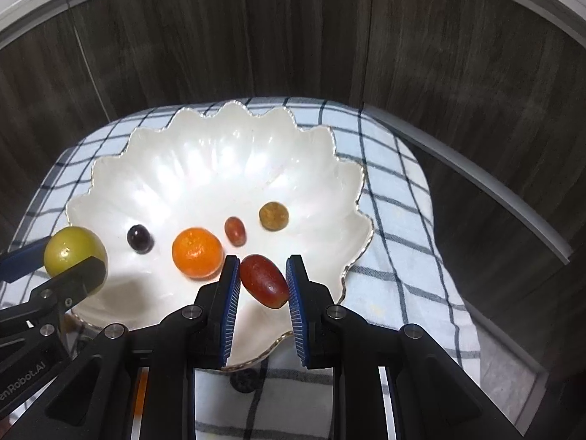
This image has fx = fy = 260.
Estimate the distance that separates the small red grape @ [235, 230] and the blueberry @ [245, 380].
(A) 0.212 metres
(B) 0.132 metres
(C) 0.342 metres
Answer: B
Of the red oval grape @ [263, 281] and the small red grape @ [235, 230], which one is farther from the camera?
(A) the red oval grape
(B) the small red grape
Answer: B
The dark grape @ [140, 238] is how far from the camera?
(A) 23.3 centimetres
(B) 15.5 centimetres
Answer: A
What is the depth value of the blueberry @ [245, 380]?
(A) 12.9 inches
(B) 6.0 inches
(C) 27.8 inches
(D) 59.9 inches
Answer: B
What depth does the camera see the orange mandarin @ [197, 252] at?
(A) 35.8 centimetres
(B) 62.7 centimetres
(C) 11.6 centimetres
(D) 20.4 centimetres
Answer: D
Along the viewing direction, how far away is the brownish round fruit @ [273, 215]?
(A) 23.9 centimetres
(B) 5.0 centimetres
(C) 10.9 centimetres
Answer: A
